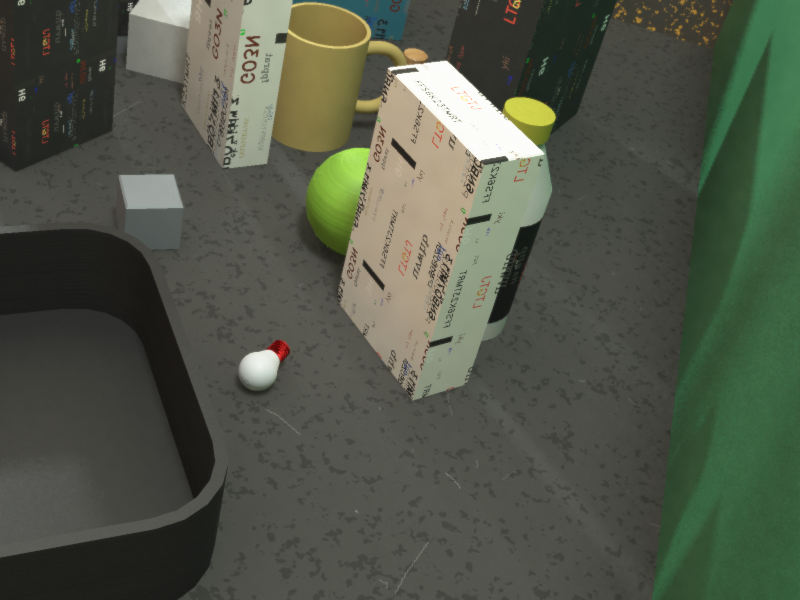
A gripper closing on the bulb at pixel <262, 366> needs an opening of about 2 centimetres.
Judging from the image, the box at pixel <434, 225> is about 18 centimetres long.
